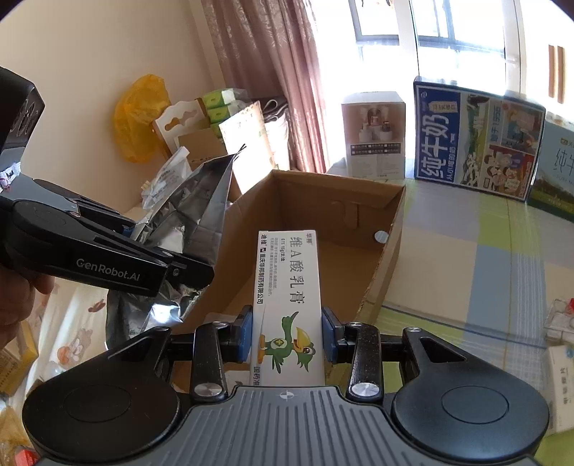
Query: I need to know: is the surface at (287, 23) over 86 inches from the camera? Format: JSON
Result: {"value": false}
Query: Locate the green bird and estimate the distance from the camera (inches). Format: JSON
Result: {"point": [280, 345], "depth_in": 5}
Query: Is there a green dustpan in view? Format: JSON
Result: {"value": false}
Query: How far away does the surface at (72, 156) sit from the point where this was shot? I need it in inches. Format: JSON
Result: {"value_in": 40}
